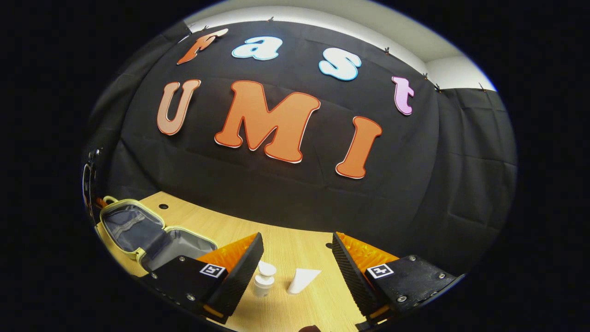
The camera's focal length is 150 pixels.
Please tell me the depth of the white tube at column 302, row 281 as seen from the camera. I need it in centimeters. 25.4 centimeters
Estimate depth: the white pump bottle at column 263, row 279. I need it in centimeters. 22.7 centimeters
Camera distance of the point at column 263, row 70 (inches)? 18.0 inches
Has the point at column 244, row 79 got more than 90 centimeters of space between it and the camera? No
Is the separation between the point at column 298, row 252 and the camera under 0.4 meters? No
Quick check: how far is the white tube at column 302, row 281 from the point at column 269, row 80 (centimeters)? 73.9 centimeters
